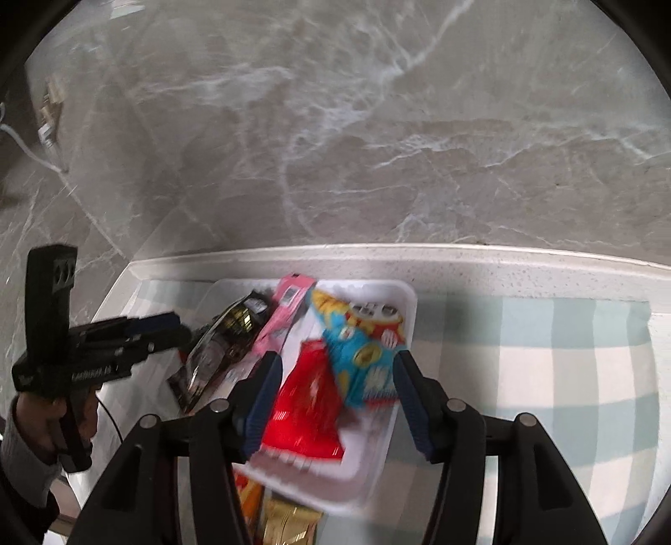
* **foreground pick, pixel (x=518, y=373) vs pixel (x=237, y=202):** Pixel (x=518, y=373).
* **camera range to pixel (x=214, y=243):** 32 cm.
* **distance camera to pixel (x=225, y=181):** 22 cm.
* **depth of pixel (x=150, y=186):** 25 cm.
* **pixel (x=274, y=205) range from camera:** 23 cm.
